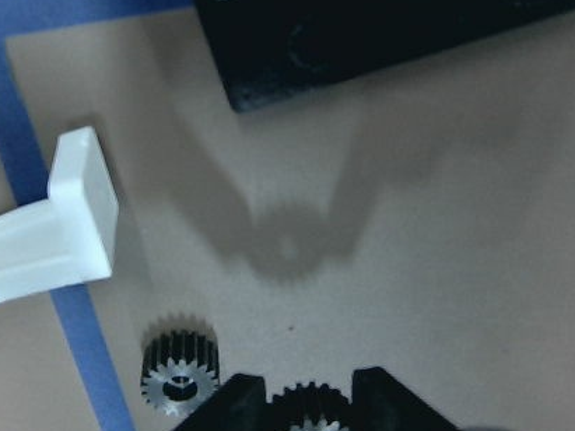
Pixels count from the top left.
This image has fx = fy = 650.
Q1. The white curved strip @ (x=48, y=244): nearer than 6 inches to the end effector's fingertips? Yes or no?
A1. Yes

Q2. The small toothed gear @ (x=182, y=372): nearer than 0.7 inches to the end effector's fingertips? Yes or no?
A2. No

